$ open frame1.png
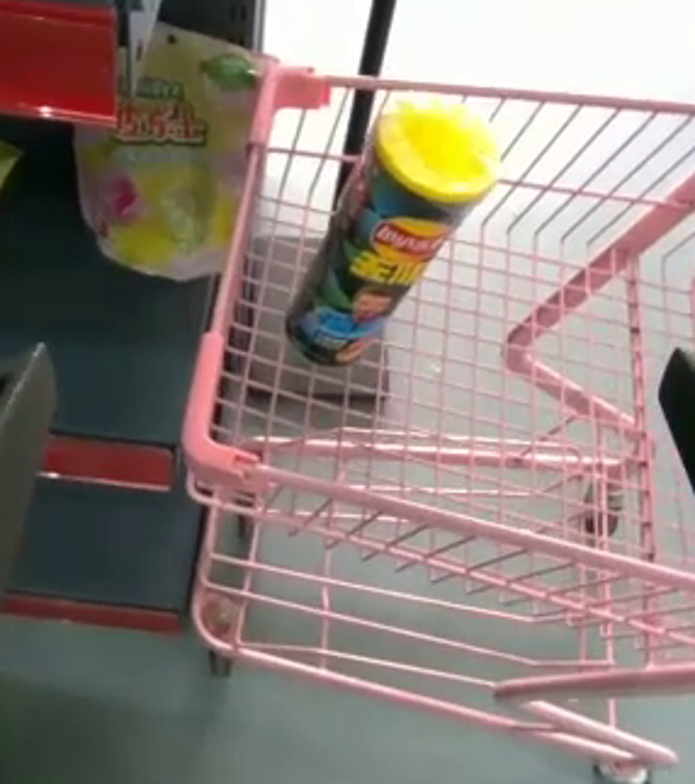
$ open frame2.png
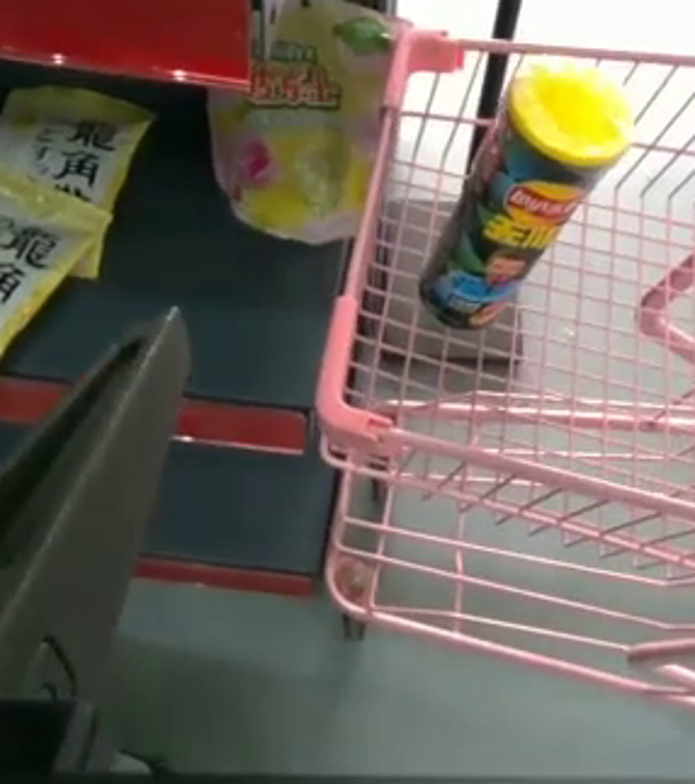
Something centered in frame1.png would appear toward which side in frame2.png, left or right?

right

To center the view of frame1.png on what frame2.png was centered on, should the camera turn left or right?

left

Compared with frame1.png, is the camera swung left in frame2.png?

yes

